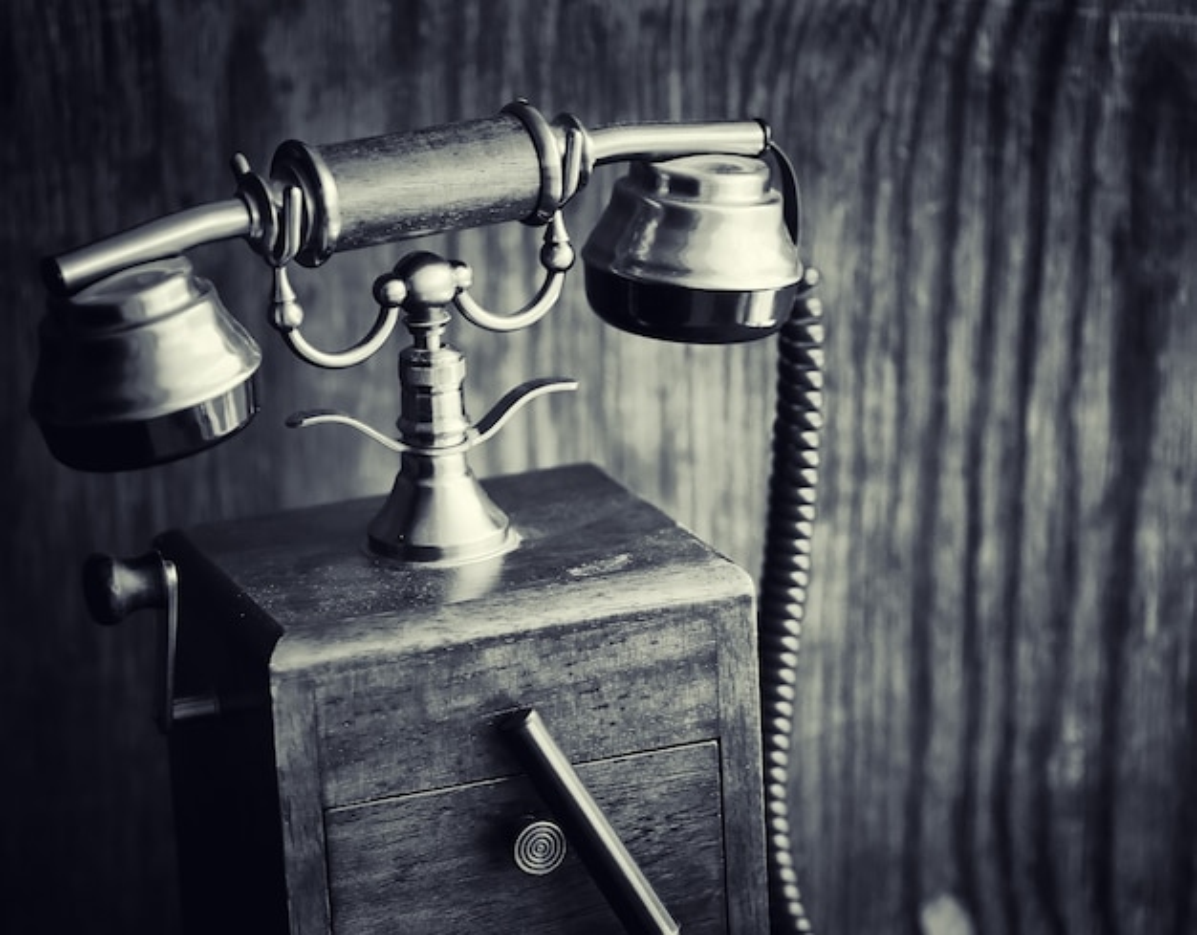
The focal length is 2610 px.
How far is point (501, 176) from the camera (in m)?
0.78
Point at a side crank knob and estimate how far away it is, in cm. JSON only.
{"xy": [123, 586], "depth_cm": 79.0}
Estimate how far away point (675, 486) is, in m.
0.98
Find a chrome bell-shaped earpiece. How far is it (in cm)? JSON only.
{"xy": [142, 369], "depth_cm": 74.0}
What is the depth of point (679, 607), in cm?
78.1
